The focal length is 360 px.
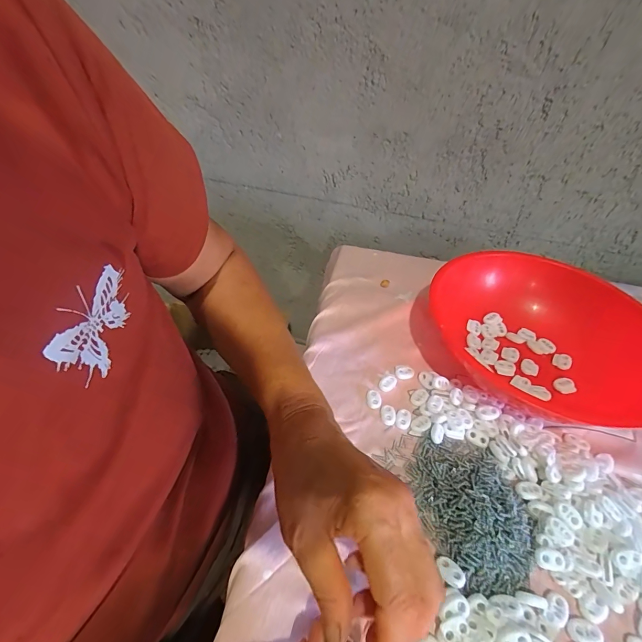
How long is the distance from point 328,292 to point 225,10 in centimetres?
53.2

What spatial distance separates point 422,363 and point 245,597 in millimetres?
282

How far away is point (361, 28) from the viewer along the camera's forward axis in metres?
0.585

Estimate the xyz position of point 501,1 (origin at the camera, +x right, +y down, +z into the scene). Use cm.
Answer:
(26.3, -46.7, 52.2)

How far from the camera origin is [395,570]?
0.177 m

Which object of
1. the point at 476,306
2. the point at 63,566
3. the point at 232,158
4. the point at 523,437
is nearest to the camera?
the point at 63,566

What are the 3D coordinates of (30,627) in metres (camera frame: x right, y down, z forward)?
(-0.148, 0.156, 0.182)

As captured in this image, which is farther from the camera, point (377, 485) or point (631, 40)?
point (631, 40)

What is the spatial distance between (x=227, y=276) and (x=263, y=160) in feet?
1.783

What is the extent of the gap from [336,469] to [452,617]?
14.3 centimetres

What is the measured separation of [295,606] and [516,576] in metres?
0.170

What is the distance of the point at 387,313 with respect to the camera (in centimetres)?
47.5

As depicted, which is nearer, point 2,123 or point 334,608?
point 2,123

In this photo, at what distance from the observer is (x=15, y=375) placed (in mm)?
158

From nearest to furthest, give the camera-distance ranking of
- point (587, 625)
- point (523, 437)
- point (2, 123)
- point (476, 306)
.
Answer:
point (2, 123) < point (587, 625) < point (523, 437) < point (476, 306)

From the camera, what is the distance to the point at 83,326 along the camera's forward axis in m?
0.183

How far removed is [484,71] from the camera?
0.595 meters

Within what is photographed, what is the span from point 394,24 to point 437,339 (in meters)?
0.515

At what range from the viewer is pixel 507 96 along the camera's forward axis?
60.9 centimetres

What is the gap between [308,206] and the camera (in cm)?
82.7

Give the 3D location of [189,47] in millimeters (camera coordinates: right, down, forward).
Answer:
(-243, -504, 660)

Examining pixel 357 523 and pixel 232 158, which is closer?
pixel 357 523

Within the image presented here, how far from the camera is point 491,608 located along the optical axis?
0.823ft
